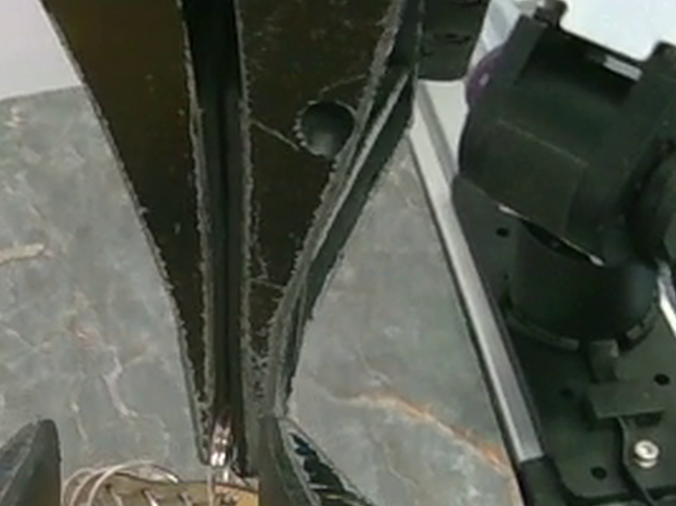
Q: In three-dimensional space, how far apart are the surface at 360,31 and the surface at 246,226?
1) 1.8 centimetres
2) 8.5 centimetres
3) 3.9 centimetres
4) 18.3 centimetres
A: 3
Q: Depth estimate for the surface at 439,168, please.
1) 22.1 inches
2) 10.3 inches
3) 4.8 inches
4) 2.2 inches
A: 1
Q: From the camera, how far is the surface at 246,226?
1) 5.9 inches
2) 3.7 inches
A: 1
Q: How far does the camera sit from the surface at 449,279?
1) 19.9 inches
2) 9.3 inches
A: 1
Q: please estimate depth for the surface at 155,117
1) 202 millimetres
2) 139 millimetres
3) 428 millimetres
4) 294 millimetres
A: 2
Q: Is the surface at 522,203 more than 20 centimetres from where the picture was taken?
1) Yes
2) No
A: 1
